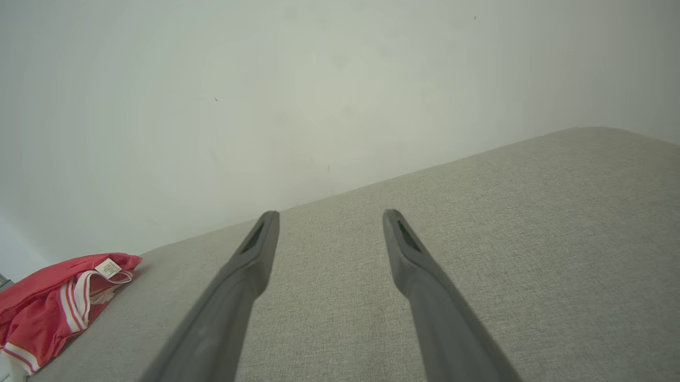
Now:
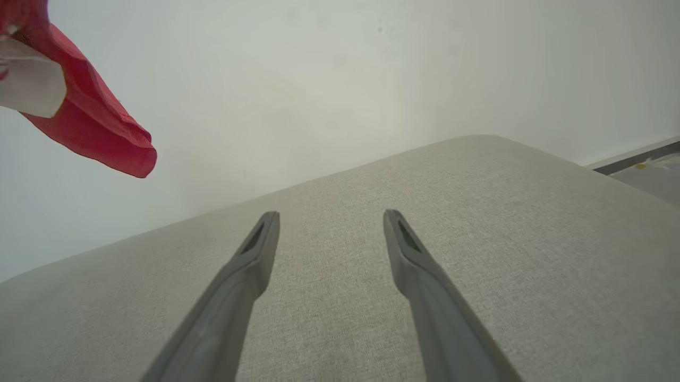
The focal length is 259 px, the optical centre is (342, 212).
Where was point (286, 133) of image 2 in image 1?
[374, 131]
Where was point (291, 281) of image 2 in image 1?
hidden
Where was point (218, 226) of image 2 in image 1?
[321, 218]
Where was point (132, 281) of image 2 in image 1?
hidden
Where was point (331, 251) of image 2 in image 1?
[443, 244]
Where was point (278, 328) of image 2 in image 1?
[402, 311]
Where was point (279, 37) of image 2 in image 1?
[373, 38]
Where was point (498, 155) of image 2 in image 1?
[624, 149]
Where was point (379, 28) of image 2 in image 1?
[476, 19]
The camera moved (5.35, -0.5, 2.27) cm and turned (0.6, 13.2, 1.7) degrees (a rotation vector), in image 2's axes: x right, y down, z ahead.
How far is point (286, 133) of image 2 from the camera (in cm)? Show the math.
Same point in image 1: (374, 131)
Lens distortion: small
Corrected for the turn = (374, 131) rotated by (-0.6, -13.2, -1.7) degrees = (312, 134)
Parallax in x = 312 - 286 = 26 px
Pixels from centre = 312 - 342 = -30 px
Depth = (focal length * move right - pixels from centre * move ahead) / parallax = (259 * 5.35 - (-30) * 2.27) / 26 = (1385.65 - (-68.1)) / 26 = 1453.75 / 26 = 55.9 cm
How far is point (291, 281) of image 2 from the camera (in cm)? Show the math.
Same point in image 1: hidden, so can't triangulate
Depth ≈ 24.1 cm
